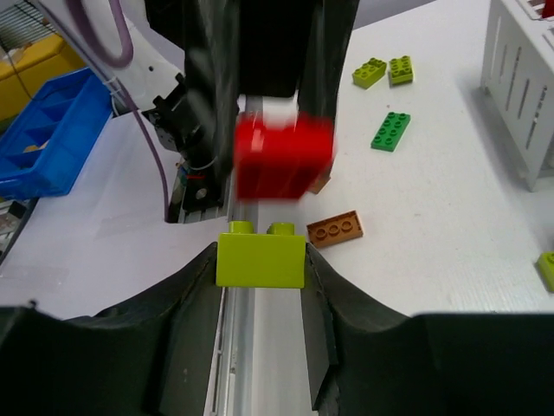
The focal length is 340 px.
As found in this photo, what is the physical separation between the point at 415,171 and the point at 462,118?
0.104m

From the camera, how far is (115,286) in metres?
0.505

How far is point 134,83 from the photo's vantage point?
0.430 m

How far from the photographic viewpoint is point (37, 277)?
59.0 cm

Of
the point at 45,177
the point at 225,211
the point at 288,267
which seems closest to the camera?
the point at 288,267

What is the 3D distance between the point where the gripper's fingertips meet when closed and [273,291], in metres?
0.267

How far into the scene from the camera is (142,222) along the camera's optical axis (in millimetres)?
566

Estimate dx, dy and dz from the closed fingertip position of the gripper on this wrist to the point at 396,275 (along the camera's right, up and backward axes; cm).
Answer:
(13.4, -5.0, -21.3)

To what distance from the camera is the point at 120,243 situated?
55.7 centimetres

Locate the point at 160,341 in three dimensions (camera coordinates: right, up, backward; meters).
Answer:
(-0.022, -0.024, -0.064)

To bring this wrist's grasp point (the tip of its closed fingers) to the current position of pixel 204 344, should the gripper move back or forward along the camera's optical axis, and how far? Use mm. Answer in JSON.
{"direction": "back", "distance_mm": 46}

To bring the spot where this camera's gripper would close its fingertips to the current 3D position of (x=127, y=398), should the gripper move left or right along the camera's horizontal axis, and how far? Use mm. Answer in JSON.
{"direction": "left", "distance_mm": 19}

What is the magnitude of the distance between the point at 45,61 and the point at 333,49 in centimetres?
318.4

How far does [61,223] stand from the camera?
660 mm

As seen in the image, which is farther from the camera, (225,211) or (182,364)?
(225,211)

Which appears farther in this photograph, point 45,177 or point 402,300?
point 45,177

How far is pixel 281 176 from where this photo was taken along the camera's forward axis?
0.115 meters

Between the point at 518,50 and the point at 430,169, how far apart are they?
0.479 ft

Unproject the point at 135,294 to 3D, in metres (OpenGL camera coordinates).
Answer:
(-0.202, -0.115, -0.480)

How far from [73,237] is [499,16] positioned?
0.714m

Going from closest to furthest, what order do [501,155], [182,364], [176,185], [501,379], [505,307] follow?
[501,379]
[182,364]
[505,307]
[501,155]
[176,185]

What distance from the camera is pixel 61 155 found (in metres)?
0.709

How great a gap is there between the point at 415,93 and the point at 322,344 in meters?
0.515

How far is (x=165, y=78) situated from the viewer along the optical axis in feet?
1.448

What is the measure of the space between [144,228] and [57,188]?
0.962ft

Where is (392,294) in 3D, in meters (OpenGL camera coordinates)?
(0.120, -0.085, -0.352)
